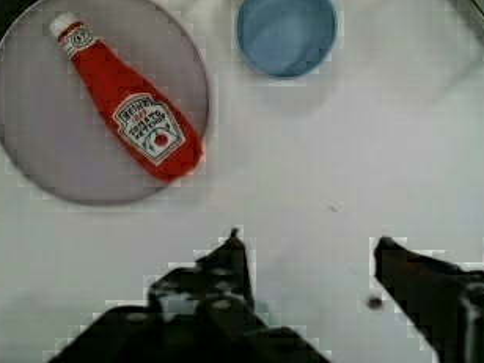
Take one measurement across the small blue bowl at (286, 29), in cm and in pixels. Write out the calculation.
Real size: about 11.0 cm
Opposite edges: (236, 32), (335, 32)
Apparent size = 335 - 236 = 99 px
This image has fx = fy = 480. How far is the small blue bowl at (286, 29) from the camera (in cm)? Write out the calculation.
Distance = focal length * real size / apparent size = 480 * 11.0 / 99 = 53.3 cm
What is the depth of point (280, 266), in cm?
55.9
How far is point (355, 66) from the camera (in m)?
0.57
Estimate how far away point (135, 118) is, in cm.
48.3
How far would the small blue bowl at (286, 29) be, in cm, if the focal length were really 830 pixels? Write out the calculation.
Distance = focal length * real size / apparent size = 830 * 11.0 / 99 = 92.2 cm
